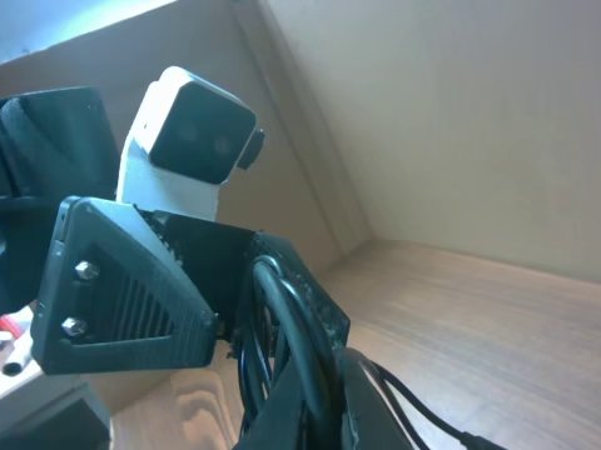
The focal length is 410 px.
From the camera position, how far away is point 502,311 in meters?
0.654

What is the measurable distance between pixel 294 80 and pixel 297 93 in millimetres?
31

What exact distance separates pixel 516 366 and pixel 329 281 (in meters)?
0.544

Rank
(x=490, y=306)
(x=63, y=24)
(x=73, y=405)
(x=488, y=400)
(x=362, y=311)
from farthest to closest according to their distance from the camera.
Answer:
(x=73, y=405), (x=63, y=24), (x=362, y=311), (x=490, y=306), (x=488, y=400)

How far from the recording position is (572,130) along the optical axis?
0.530m

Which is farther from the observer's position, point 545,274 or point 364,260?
point 364,260

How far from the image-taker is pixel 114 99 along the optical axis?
2.950 ft

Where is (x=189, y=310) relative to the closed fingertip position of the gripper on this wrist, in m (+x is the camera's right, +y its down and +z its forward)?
(-0.039, -0.009, 0.029)

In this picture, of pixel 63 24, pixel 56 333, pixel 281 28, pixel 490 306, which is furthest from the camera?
pixel 63 24

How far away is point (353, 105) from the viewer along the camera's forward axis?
0.925 metres

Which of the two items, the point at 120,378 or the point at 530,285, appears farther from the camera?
the point at 120,378

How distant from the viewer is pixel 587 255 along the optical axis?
60.8 cm

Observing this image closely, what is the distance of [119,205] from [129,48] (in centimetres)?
88.5

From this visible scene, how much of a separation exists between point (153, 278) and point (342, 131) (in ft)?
3.060

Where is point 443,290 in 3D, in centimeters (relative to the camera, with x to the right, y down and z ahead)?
(28.4, 12.9, 78.3)

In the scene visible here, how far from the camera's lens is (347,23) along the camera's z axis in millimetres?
798

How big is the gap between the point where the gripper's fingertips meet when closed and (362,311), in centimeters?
77.5

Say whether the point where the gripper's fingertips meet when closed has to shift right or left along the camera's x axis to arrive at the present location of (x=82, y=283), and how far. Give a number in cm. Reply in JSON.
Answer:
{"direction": "left", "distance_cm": 8.5}

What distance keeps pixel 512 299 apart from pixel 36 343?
693 millimetres

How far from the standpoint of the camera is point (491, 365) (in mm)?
566

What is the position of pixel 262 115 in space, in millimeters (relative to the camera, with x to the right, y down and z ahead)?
(-92, -273, 1018)

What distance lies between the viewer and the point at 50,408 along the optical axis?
2190mm

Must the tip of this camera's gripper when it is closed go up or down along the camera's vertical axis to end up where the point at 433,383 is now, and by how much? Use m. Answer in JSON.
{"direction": "down", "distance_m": 0.200}

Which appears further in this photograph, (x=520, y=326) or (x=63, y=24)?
(x=63, y=24)

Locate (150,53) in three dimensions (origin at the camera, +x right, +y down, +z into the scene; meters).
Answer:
(-0.330, -0.383, 0.919)

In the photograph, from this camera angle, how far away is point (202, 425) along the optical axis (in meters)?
0.757

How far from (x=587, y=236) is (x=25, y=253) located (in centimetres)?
69.5
